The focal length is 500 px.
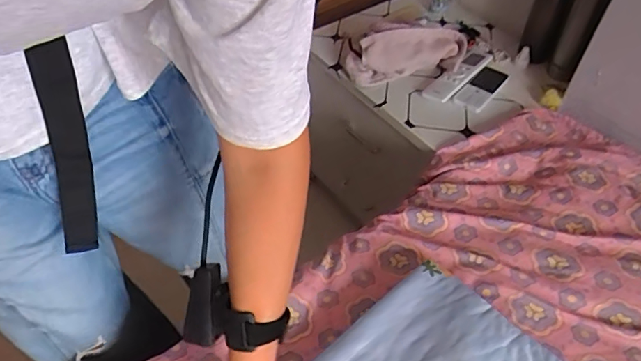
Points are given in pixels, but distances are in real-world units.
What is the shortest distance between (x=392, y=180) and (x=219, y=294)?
70.0 centimetres

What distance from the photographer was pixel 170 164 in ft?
1.92

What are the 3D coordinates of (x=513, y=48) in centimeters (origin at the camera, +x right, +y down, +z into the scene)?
(40.9, -28.0, 107.0)

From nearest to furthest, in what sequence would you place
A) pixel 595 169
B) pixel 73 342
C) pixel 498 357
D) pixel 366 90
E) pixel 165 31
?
pixel 165 31 < pixel 498 357 < pixel 73 342 < pixel 595 169 < pixel 366 90

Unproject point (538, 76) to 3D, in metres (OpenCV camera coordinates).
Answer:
(0.436, -0.208, 1.008)

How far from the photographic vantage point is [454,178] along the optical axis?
819 millimetres

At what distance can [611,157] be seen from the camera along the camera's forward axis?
0.81 m

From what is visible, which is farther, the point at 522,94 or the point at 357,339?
the point at 522,94

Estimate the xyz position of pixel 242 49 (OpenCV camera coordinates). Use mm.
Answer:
(-44, -73, 282)

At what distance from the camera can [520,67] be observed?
1045 mm

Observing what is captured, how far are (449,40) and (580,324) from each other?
603 mm

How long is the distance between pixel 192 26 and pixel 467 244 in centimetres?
54.5

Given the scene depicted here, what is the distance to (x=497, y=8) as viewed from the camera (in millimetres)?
1088

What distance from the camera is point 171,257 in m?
0.68

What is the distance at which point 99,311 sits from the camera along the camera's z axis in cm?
63.9

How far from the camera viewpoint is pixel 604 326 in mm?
622

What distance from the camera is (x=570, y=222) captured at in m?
0.73

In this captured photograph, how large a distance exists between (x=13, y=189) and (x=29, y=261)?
9.3 cm

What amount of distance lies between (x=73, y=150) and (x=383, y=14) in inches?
34.73

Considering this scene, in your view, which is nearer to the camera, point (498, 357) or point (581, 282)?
point (498, 357)

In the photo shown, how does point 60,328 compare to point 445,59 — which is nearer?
point 60,328

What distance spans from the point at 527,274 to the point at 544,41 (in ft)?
1.81

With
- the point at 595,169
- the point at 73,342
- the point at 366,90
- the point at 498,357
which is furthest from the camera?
the point at 366,90
